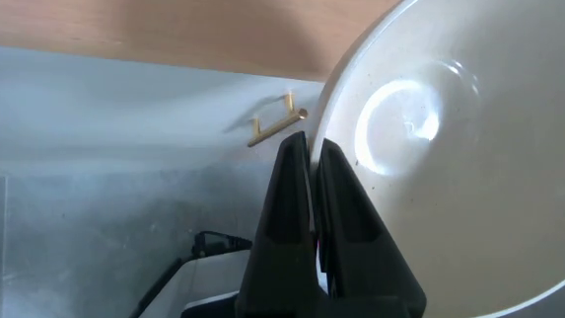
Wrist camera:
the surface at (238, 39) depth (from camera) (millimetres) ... 203
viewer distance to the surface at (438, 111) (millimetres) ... 157
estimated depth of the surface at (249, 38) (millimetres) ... 207
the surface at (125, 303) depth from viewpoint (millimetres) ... 760
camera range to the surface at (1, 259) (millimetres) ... 674
